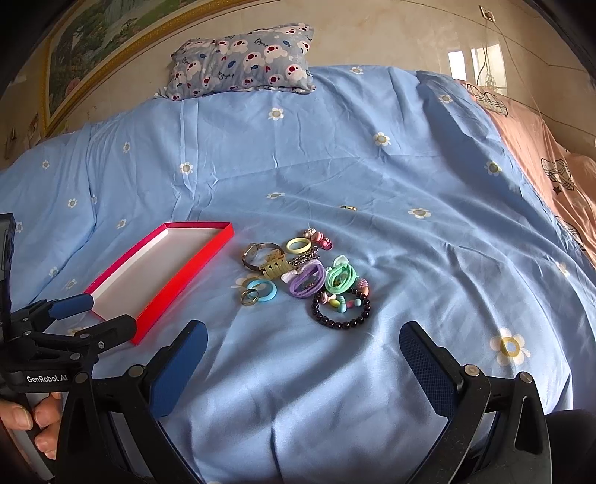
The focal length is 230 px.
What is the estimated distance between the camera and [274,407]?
0.149m

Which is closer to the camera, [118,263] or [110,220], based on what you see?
[118,263]

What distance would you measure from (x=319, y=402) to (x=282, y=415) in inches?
1.21

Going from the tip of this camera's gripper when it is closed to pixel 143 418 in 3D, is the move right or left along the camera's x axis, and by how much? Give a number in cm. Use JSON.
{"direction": "left", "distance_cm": 4.7}

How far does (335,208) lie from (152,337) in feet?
1.214

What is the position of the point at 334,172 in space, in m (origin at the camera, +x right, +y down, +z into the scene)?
(0.082, -0.215, 0.564)

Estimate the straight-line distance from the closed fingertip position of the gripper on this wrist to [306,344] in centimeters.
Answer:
8.3

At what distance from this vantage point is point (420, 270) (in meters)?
0.263

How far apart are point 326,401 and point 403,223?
0.290 metres

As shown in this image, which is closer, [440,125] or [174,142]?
[440,125]

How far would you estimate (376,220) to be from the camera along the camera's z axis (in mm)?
356

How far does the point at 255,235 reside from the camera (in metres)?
0.411

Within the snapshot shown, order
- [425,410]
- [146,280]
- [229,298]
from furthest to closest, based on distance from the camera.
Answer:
1. [146,280]
2. [229,298]
3. [425,410]

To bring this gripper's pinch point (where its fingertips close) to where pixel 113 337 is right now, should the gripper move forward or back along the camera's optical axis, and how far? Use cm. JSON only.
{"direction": "back", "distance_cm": 2.3}

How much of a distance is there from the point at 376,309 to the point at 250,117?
0.666 m

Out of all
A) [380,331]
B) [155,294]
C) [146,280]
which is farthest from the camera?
[146,280]

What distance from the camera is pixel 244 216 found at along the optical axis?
1.515 feet

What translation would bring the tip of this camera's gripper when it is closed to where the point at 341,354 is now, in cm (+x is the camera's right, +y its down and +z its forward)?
(3.3, 4.9, 5.5)

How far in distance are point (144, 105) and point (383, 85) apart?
878 mm

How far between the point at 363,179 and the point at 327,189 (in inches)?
3.81

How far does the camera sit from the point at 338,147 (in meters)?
0.582

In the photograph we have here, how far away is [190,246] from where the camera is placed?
0.422 m

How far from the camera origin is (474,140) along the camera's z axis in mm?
431

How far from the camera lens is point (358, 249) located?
0.322m

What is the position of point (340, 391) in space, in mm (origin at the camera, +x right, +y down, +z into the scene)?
(29, 107, 155)

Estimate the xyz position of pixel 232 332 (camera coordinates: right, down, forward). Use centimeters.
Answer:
(-7.2, 8.0, 22.0)

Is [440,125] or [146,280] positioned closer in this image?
[146,280]
